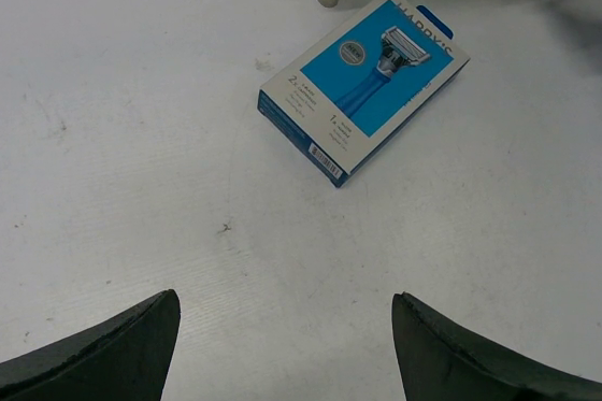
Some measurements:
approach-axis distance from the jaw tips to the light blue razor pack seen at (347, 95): 27.5cm
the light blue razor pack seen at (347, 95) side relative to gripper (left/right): right
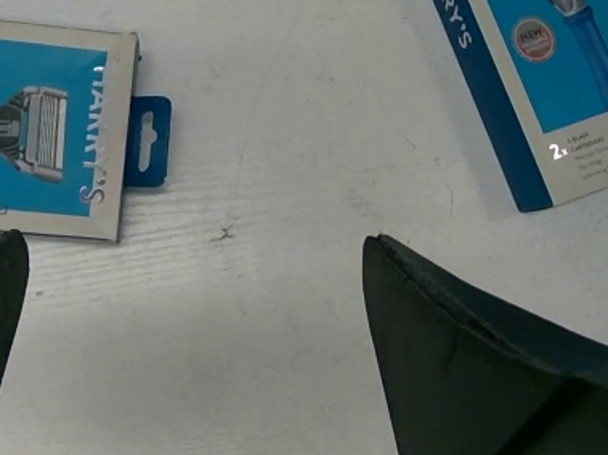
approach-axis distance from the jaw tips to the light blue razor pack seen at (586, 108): 18.0cm
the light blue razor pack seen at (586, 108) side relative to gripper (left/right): right
